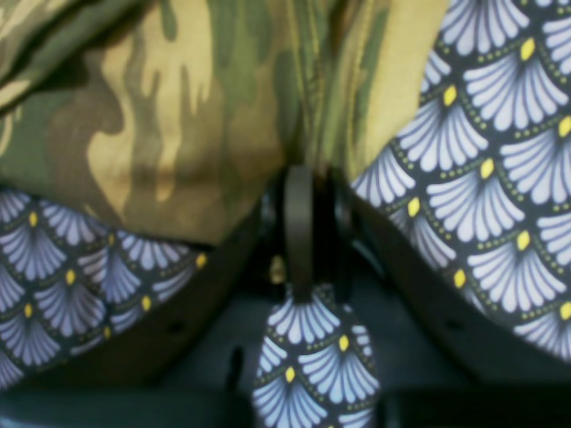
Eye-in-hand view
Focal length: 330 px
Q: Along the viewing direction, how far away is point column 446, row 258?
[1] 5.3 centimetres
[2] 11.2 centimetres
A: 2
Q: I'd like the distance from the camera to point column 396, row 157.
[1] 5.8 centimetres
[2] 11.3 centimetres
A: 2
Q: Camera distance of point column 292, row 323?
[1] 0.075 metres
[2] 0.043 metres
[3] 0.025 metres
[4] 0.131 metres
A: 4
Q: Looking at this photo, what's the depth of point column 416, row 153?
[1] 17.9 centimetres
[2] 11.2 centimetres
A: 2
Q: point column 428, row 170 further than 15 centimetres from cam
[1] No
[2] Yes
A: 1
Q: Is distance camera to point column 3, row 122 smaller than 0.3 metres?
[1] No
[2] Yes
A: 2
